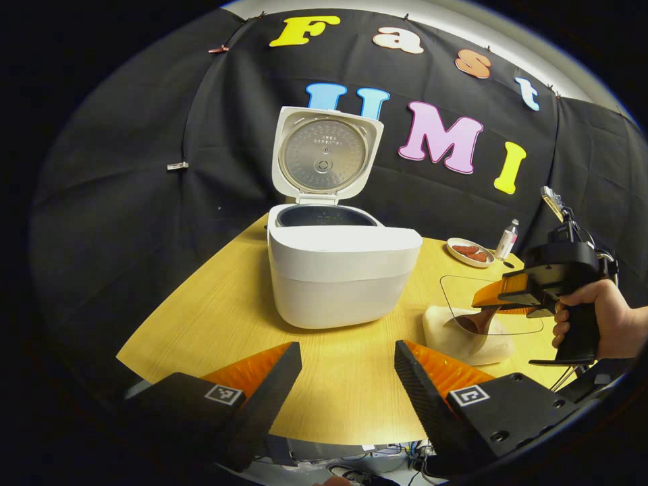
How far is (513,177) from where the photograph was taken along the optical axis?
2.226 ft

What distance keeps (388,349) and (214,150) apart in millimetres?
974

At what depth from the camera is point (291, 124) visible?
1.266ft

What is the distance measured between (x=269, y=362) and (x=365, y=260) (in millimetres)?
193

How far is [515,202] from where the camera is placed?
73.1 centimetres

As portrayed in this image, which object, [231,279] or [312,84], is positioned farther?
[312,84]

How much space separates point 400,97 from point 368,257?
2.608 feet

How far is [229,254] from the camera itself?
54.1 centimetres

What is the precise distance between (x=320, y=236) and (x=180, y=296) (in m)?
0.32

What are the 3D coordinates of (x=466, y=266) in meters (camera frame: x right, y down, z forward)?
(0.473, 0.090, 0.606)

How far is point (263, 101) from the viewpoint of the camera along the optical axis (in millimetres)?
676

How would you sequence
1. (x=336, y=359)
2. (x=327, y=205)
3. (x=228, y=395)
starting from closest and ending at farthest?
1. (x=228, y=395)
2. (x=336, y=359)
3. (x=327, y=205)

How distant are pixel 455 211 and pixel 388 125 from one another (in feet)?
1.66

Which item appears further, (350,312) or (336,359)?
(350,312)

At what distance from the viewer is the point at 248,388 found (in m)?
0.08

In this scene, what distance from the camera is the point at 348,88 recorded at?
63.2 cm

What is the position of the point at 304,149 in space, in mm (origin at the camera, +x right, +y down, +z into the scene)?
(-47, -234, 435)

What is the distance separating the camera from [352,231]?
29.4 cm

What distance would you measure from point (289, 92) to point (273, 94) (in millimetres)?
65

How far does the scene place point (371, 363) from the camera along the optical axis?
0.27m

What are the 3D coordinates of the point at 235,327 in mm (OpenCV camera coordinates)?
(-150, 157, 313)

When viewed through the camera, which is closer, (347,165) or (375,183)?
(347,165)

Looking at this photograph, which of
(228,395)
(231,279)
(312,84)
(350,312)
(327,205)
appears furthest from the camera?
(312,84)
